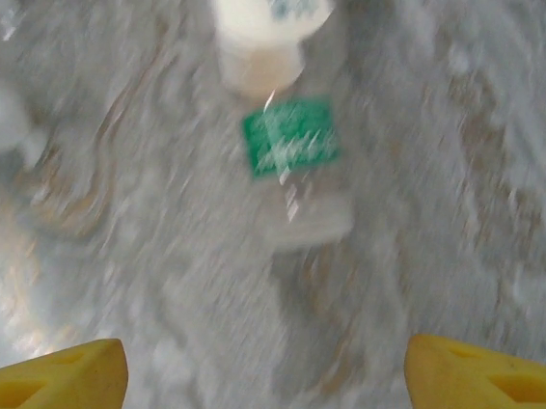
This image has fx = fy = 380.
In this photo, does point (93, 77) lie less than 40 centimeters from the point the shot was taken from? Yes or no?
Yes.
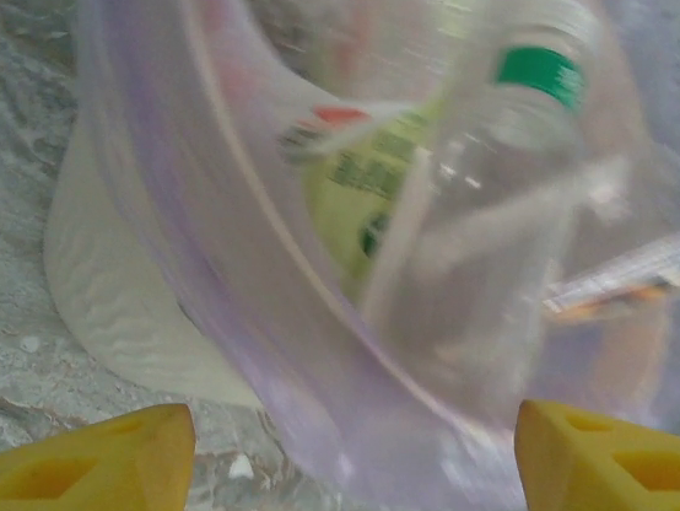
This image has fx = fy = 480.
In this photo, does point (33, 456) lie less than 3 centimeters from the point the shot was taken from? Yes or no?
No.
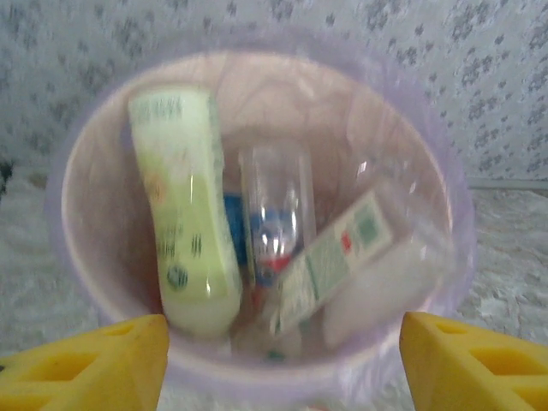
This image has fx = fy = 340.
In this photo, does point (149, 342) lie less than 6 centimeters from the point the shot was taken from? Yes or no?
No.
